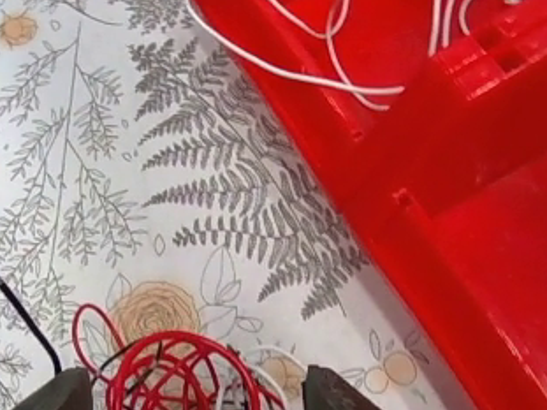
> depth of point (371, 23)
I need it in centimeters. No need to be exact.
31
> I'd like the distance from the camera to point (261, 321). I need it in centimeters. No need to be exact.
27
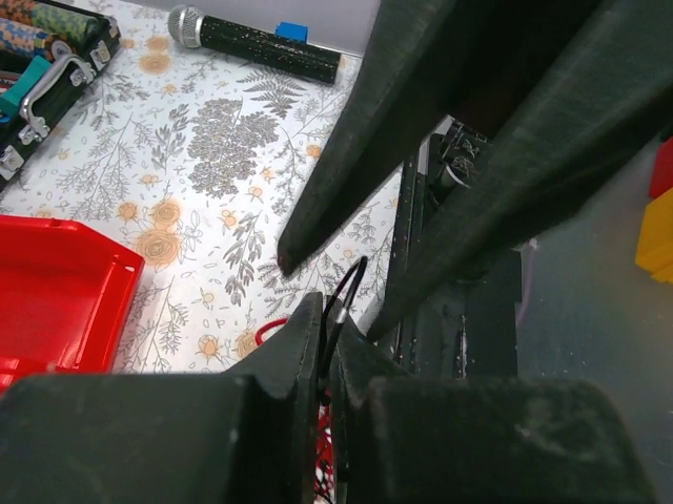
> depth of point (448, 236)
I need it in centimeters. No need to be exact.
8
> I'd like the distance from the camera to point (651, 348). I need it in centimeters. No need to be exact.
43
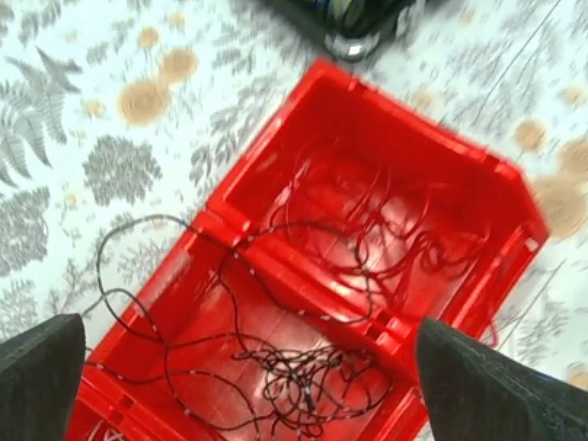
> depth of point (47, 136)
I need it in centimeters. No need to be exact.
45
> I'd like the distance from the camera to point (414, 203). I need it in centimeters. No need to be exact.
41
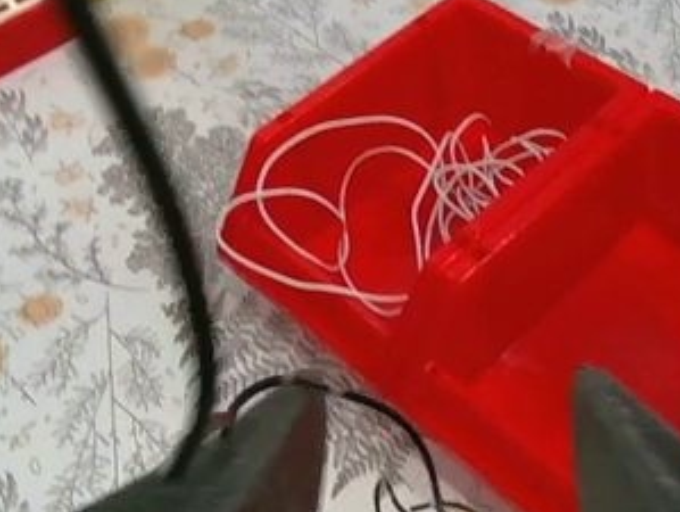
> depth of point (369, 133)
I need it in centimeters. No need to be exact.
44
> I'd like the distance from the camera to point (601, 174). I need it in centimeters. No need to be exact.
38
